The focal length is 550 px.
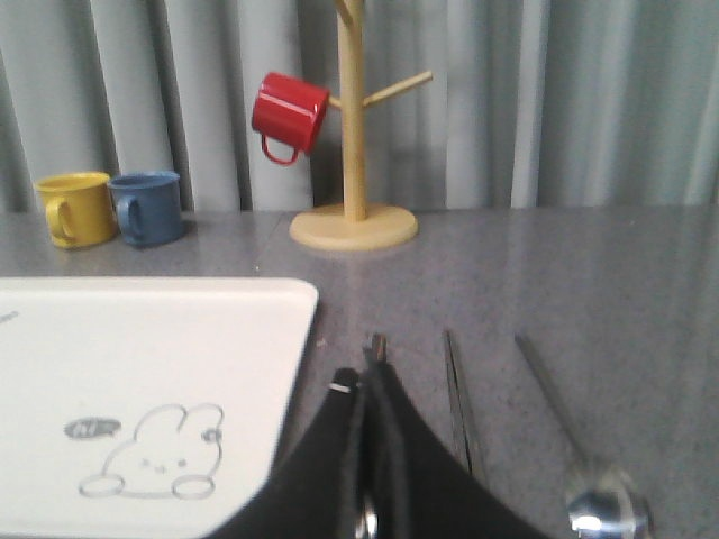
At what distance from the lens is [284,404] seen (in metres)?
0.313

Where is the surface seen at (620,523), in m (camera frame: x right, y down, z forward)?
(0.118, 0.119, 0.248)

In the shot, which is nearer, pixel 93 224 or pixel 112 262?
pixel 112 262

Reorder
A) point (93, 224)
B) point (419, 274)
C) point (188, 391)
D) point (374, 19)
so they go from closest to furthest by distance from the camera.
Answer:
point (188, 391) → point (419, 274) → point (93, 224) → point (374, 19)

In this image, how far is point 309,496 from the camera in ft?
0.227

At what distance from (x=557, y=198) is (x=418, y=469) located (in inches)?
27.83

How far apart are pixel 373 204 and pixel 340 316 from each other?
0.288 metres

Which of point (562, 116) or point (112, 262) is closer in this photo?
point (112, 262)

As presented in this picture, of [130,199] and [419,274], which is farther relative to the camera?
[130,199]

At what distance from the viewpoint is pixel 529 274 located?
51.3 cm

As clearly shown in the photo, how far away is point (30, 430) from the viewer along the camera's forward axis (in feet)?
1.037

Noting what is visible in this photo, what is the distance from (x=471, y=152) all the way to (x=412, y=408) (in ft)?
2.068

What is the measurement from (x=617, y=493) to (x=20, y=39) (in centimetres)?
75.4

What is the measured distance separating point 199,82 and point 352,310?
390mm

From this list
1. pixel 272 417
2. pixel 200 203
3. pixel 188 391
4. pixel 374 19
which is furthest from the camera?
pixel 200 203

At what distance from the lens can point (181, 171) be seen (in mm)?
734

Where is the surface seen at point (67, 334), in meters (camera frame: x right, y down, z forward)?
(-0.217, 0.058, 0.420)

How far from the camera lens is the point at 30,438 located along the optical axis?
310 mm

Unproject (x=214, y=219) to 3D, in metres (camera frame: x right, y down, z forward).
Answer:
(-0.179, -0.047, 0.699)

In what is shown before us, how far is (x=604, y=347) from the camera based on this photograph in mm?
389

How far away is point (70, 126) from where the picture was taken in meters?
0.705

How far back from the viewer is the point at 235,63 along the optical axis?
27.40 inches

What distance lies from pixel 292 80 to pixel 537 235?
31.8 centimetres
